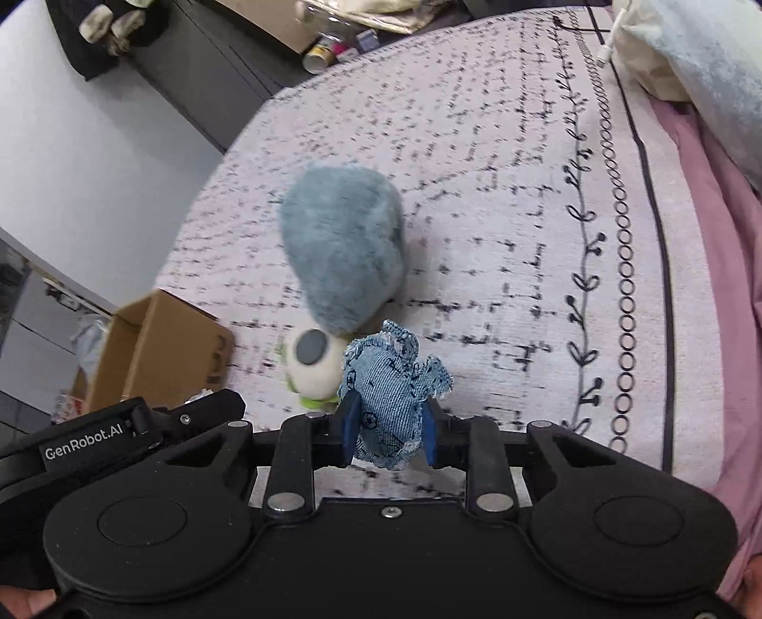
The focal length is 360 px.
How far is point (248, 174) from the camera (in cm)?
46.3
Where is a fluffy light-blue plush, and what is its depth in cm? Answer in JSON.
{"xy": [339, 215], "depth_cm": 16.7}
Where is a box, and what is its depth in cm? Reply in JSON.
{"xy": [165, 351], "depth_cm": 24.7}
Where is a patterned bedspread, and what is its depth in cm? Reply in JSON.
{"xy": [556, 284], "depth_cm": 18.1}
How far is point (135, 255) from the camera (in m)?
1.104
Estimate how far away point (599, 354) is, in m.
0.159
